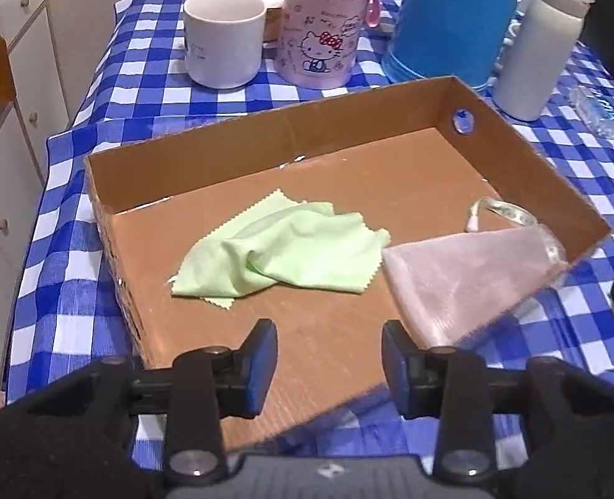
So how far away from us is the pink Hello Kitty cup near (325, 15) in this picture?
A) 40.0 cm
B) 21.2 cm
A
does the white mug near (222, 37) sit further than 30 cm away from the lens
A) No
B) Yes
B
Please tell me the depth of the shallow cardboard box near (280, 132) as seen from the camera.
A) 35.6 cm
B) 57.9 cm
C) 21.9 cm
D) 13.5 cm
A
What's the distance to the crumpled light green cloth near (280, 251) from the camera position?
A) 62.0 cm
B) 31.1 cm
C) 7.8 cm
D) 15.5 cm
B
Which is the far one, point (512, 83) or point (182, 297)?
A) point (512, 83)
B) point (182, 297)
A
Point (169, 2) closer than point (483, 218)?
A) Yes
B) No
B
